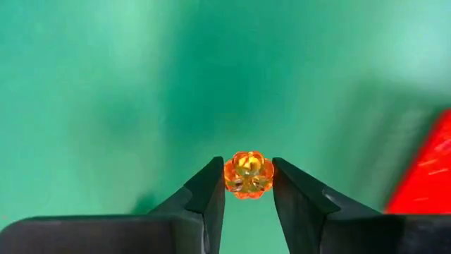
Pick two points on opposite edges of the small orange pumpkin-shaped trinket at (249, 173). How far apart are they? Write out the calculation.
Real span ~ 2.0 cm
Opposite edges: (249, 152), (249, 197)
Span in pixels = 197 - 152 = 45 px
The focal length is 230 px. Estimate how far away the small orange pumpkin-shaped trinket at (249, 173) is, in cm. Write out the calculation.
Distance = focal length * real span / span in pixels = 230 * 2.0 / 45 = 10.2 cm
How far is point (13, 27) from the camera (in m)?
0.097
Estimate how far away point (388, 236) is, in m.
0.038
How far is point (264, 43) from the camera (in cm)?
11.7
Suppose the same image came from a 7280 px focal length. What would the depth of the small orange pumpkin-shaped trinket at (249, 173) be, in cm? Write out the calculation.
Distance = focal length * real span / span in pixels = 7280 * 2.0 / 45 = 323.6 cm
